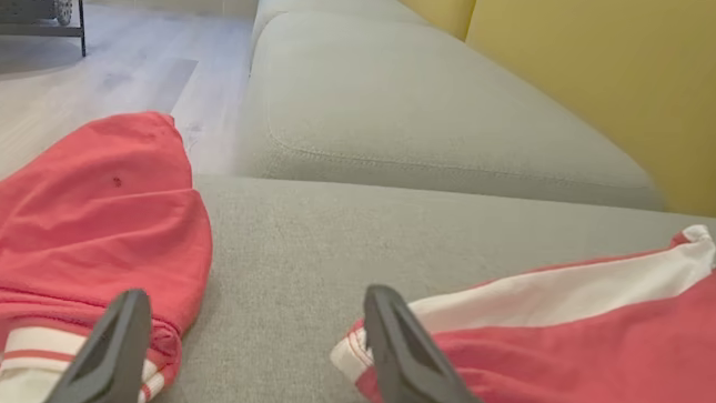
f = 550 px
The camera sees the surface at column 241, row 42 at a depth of 261.0cm.
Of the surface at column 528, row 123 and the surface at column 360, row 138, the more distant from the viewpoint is the surface at column 528, row 123.
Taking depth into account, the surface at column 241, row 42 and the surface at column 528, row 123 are 203.0cm apart.
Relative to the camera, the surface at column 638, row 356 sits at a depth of 32.2cm.
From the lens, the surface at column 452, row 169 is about 74.4cm away.
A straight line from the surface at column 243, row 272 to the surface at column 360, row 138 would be 41.7cm long.
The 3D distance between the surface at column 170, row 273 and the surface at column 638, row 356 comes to 25.9cm.
